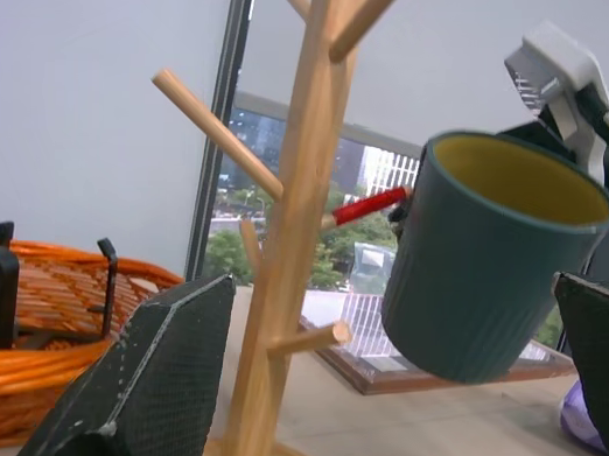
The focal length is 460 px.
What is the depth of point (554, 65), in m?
0.206
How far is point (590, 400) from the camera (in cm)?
8.5
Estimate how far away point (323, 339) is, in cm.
20.1
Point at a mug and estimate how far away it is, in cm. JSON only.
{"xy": [505, 215], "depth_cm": 16.4}
